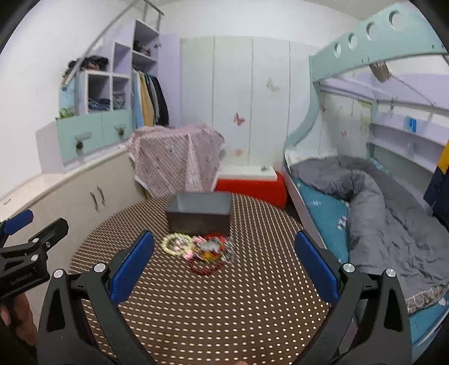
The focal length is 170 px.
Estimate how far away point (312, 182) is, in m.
1.24
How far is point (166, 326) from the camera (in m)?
0.18
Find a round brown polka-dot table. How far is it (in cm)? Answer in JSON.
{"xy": [224, 303], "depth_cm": 22.4}
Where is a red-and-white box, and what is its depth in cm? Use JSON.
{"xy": [249, 182], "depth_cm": 157.3}
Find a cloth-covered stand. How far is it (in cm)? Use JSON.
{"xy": [174, 162], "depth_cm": 115.8}
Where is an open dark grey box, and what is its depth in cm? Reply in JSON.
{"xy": [200, 214], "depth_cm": 35.2}
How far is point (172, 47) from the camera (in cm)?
135.4
